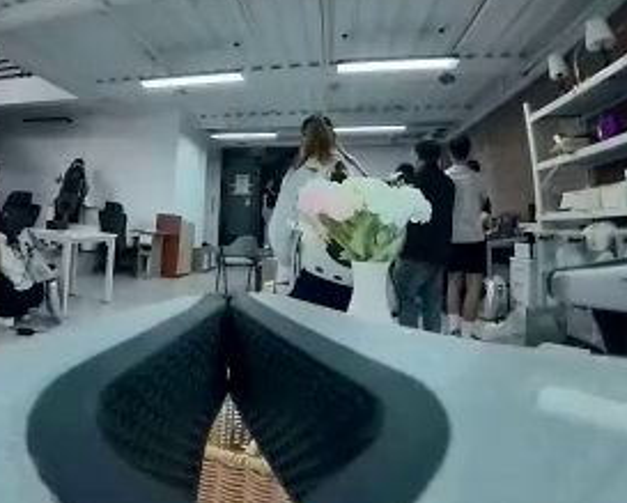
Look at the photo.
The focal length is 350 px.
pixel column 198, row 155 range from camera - 16.2 feet
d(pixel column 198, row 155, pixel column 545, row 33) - 15.9 feet
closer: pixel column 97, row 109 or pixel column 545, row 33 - pixel column 545, row 33
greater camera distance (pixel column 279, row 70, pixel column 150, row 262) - pixel column 150, row 262
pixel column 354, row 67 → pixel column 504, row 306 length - 9.4 feet
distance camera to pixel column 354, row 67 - 10.3 feet
